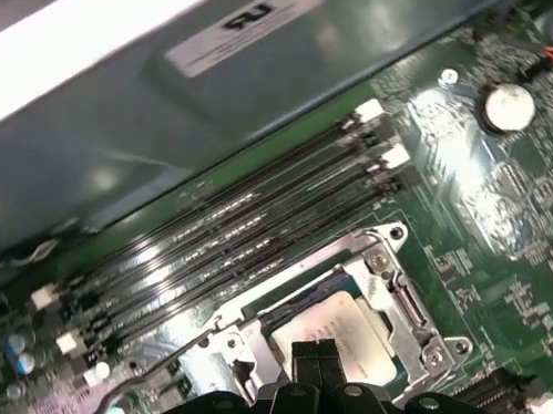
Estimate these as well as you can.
Looking through the camera, the bare rod at pixel (139, 379) is about 7.6 in away.
The cpu cover at pixel (408, 307) has a depth from the camera of 7.1 in.
The distance between the lens and the surface at (67, 155) is 3.7 in.
Along the camera's viewing axis, the round silvery coin battery at pixel (507, 105) is 6.9 in out.
Looking at the surface at (268, 50) and the surface at (197, 241), the one further back is the surface at (197, 241).
